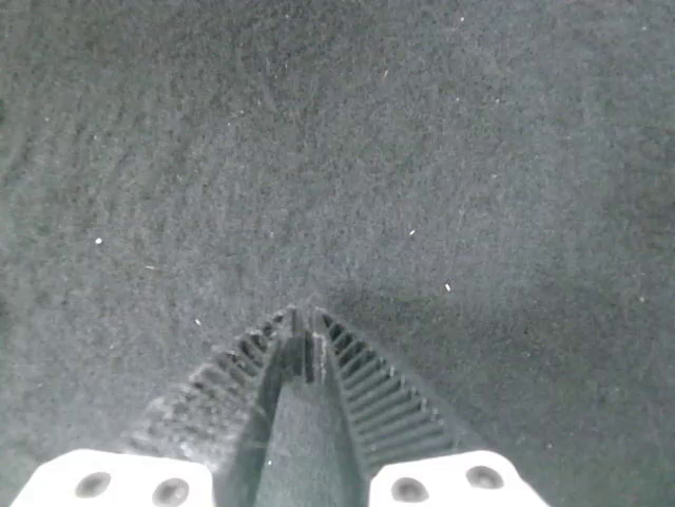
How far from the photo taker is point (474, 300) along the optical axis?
0.464 ft

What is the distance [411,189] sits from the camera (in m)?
0.143

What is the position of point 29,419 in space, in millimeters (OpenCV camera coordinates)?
(-89, 51, 142)

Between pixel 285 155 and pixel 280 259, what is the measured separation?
0.102 feet

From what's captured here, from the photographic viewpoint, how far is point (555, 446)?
13.9 cm

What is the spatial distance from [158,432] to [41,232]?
89 millimetres

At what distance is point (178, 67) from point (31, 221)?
64 millimetres

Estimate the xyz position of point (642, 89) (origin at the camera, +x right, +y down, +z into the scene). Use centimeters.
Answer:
(9.1, -4.6, 14.0)

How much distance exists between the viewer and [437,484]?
74 millimetres

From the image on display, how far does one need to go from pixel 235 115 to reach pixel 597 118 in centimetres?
10.6

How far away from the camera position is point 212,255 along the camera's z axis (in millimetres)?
141

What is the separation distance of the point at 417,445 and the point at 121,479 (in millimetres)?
49

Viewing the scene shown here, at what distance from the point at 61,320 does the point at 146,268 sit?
0.030 metres

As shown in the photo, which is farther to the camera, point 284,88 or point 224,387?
point 284,88

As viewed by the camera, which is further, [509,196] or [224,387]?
[509,196]

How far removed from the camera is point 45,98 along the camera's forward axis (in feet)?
0.480

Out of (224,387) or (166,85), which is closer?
(224,387)

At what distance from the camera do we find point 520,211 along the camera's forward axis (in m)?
0.142

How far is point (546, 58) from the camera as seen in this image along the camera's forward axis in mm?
142

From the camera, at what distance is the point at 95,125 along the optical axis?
0.476 ft

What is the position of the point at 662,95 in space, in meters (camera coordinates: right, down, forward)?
(0.096, -0.044, 0.139)
